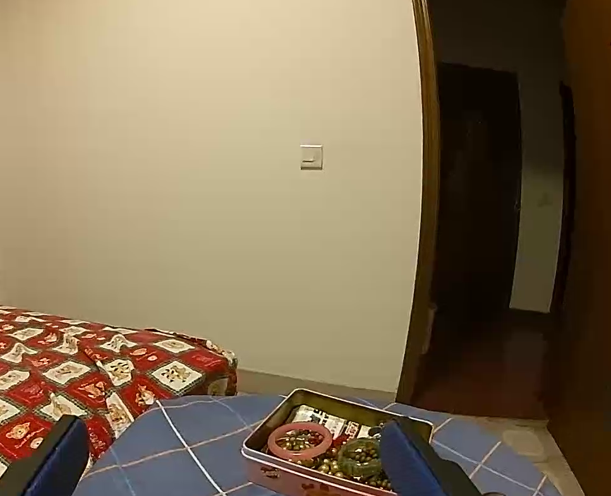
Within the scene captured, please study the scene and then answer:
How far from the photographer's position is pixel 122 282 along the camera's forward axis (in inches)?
68.49

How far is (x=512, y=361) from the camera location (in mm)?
2218

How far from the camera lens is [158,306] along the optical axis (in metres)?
1.725

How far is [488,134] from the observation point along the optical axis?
2.856 metres

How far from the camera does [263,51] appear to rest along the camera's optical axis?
4.900 ft

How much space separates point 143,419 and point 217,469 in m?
0.135

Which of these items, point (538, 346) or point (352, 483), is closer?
point (352, 483)

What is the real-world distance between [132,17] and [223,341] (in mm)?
1663

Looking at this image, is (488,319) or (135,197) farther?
(488,319)

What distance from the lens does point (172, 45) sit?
1542 mm

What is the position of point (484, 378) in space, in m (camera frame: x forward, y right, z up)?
(1.968, 1.049, -0.685)

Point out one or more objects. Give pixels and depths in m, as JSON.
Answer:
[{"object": "pink tin", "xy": [326, 491], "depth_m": 0.339}]

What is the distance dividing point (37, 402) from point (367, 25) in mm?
1647

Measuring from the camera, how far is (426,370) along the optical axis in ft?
6.681

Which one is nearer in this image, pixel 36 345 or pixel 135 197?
pixel 36 345

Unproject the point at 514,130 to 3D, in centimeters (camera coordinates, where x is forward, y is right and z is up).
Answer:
(280.6, 176.1, 102.0)

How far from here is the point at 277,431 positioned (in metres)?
0.441

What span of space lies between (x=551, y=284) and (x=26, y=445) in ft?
11.765
